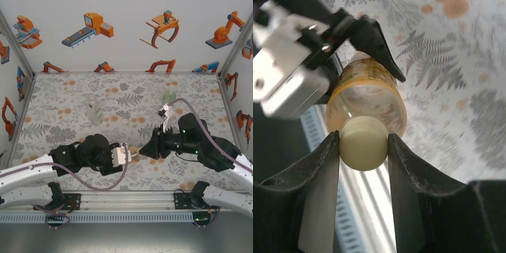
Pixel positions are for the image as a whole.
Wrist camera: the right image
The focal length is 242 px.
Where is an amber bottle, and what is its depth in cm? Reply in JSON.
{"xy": [367, 100], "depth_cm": 17.0}
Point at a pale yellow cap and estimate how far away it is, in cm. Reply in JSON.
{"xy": [363, 143], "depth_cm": 13.8}
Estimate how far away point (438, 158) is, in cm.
40.3
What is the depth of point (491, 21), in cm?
43.2
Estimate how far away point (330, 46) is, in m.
0.147
